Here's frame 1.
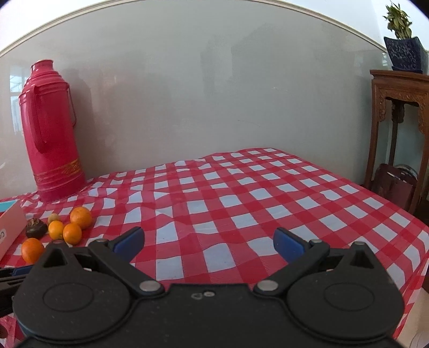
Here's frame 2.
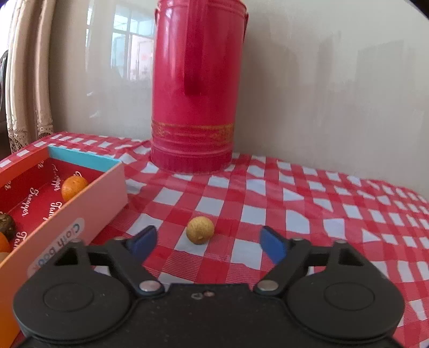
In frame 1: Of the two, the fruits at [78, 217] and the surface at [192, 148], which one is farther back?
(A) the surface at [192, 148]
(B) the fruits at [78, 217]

(A)

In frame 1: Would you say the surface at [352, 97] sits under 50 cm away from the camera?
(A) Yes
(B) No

(B)

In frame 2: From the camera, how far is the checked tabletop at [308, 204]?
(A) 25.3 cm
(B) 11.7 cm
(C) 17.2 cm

(A)

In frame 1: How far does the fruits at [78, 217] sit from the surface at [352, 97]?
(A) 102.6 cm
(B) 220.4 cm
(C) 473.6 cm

(A)

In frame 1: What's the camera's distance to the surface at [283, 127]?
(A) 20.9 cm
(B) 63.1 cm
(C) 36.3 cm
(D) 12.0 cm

(B)

